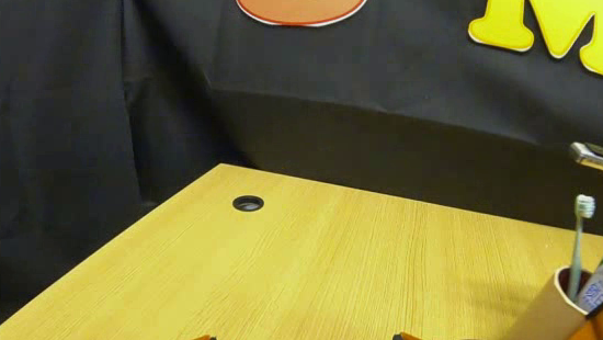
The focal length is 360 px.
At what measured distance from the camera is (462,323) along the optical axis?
31.6cm

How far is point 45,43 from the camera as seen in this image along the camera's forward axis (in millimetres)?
452

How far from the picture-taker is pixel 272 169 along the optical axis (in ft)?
2.17

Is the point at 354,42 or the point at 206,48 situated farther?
the point at 206,48

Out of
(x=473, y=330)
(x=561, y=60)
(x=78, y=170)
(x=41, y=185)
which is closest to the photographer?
(x=473, y=330)

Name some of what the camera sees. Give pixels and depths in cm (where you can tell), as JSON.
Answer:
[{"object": "wooden table", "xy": [317, 272], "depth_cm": 39.3}, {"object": "cream cup", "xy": [534, 323], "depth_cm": 20.3}, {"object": "pale green toothbrush", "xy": [578, 237]}, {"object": "toothpaste tube", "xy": [599, 280]}]

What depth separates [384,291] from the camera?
1.205 feet

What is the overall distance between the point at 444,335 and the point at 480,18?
1.726 feet

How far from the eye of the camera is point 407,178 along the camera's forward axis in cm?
57.7

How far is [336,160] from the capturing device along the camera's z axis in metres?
0.61

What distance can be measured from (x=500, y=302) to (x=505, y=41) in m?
0.45

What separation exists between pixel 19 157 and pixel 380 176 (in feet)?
2.16

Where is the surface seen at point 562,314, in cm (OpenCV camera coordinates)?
(19.0, 11.4, 17.8)

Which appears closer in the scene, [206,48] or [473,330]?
[473,330]

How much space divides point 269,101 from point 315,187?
0.625 ft

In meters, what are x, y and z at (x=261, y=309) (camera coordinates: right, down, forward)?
(-0.043, 0.163, 0.329)

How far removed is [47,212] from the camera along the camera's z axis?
0.53 metres

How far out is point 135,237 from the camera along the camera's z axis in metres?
0.42
